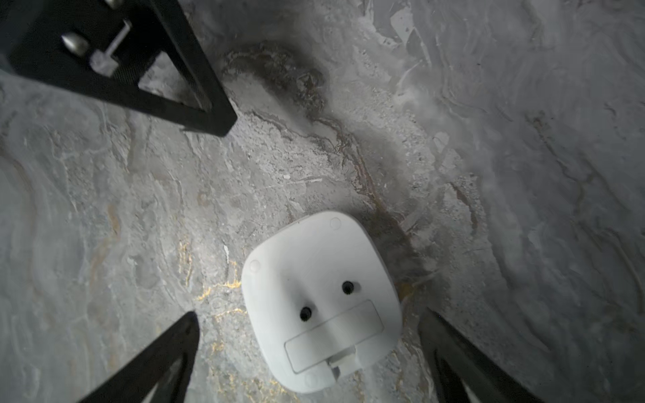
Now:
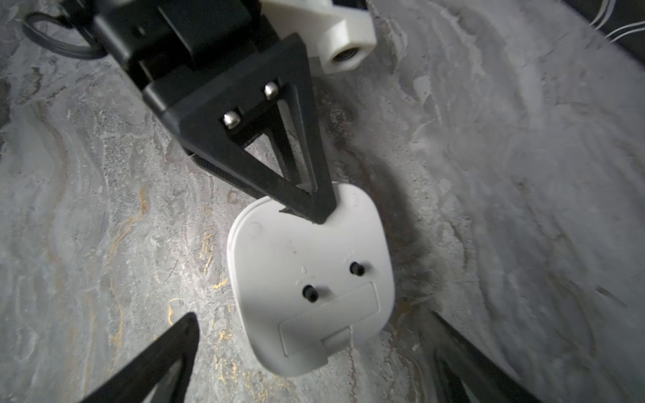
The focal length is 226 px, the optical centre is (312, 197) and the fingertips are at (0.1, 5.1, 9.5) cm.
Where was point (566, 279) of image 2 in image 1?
[602, 227]
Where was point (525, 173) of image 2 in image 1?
[542, 105]
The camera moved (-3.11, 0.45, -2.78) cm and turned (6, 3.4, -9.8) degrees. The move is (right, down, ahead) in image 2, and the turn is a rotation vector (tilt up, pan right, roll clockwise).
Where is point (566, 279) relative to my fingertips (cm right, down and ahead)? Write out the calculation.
In image 1: (602, 227)
Lens distortion: small, but non-square pixels can throw off triangulation
Estimated depth ~ 19.2 cm
Right of the camera ~ 21.6 cm
Down from the camera ~ 6.6 cm
From the fingertips = (right, down, depth) - fingertips = (21.6, 6.6, 19.2) - (0.1, 5.1, 9.5) = (21.5, 1.5, 9.7) cm
Is that point where the fingertips would close? no
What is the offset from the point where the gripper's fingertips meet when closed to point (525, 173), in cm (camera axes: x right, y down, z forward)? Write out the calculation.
In image 1: (542, 105)
Lens distortion: small
With the camera's turn undone = (542, 105) rotated by (-6, -3.4, 9.8) degrees = (520, 171)
Shift in x = 520 - 525 = -5 px, too small to triangulate
Estimated depth ~ 22.0 cm
Right of the camera ~ 20.9 cm
Down from the camera ~ -2.2 cm
From the fingertips = (right, down, depth) - fingertips = (20.9, -2.2, 22.0) - (0.1, 5.1, 9.5) = (20.8, -7.3, 12.5) cm
Is that point where the fingertips would close? no
